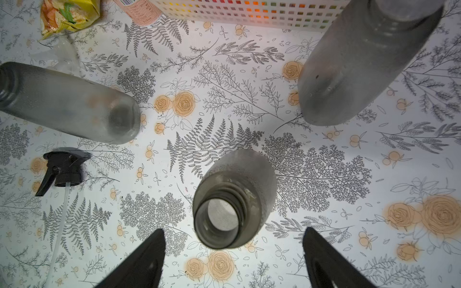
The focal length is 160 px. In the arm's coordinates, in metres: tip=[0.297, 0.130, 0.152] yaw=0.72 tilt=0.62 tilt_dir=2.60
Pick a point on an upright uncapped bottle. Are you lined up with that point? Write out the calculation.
Upright uncapped bottle: pixel (234, 204)
Spot straight below the gripper: (233, 237)
Gap right in the image ≈ 0.004 m
Gap up in the image ≈ 0.021 m
Image right, in the arm's axes = (cos(yaw), sin(yaw)) = (cos(0.72), sin(0.72)) = (0.752, 0.659)
Image up, in the arm's axes = (-sin(yaw), cos(yaw)) = (-0.659, 0.752)
Move = gap right × image right + gap up × image up = 0.004 × (0.752, 0.659) + 0.021 × (-0.659, 0.752) = (-0.011, 0.018) m
Goal = tip + move = (0.297, 0.130) + (-0.011, 0.018) = (0.286, 0.148) m
Distance to move = √((-0.011)² + 0.018²) = 0.021 m
Lined up (within 0.02 m)? 0.021 ≥ 0.02, so no
